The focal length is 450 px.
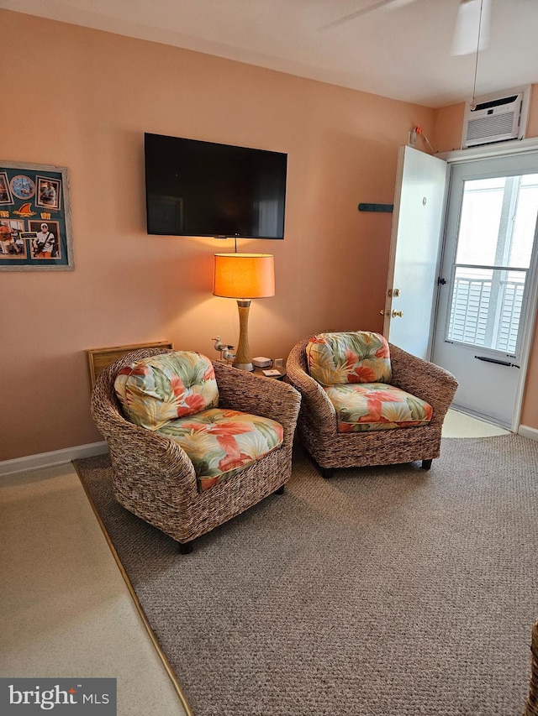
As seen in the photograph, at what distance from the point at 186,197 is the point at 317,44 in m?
1.18

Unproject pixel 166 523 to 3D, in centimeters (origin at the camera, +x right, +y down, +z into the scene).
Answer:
(-46, 74, 202)

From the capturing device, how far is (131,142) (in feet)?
8.55

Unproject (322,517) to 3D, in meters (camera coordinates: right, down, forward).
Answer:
(0.28, 0.83, 2.32)

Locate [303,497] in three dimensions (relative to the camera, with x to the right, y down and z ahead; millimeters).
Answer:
(190, 779, 2510)

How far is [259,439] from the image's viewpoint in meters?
2.22

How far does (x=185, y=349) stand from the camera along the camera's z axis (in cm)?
307

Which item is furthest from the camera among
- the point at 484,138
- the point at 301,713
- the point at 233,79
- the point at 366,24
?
the point at 484,138

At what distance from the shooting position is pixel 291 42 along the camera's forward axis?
2633 millimetres

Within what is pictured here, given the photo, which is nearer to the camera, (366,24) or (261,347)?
(366,24)

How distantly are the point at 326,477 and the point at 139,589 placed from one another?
1261 mm

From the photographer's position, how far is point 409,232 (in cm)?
333

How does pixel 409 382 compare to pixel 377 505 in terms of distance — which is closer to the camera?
pixel 377 505

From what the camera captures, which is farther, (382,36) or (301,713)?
(382,36)

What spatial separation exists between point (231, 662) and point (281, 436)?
41.8 inches

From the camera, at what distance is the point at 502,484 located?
2.70 metres

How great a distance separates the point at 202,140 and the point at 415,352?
7.62ft

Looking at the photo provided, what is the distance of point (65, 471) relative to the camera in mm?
2711

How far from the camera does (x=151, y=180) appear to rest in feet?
8.59

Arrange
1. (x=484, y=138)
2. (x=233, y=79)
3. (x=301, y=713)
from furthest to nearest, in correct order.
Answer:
(x=484, y=138), (x=233, y=79), (x=301, y=713)

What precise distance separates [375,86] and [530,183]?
52.8 inches

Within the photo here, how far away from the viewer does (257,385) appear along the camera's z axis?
100.0 inches

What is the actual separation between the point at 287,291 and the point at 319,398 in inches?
43.1
